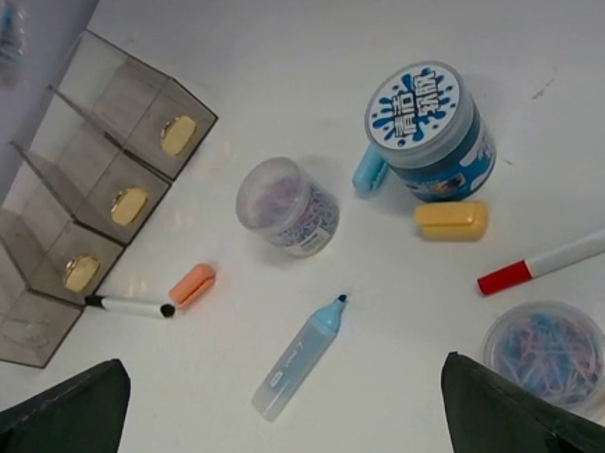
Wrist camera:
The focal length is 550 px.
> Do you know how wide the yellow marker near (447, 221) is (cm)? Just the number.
2.4
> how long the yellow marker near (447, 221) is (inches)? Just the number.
1.8
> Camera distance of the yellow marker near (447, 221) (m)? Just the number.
0.352
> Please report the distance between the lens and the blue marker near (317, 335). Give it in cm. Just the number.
38.4
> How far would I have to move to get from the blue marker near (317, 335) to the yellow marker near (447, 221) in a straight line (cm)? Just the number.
11.6
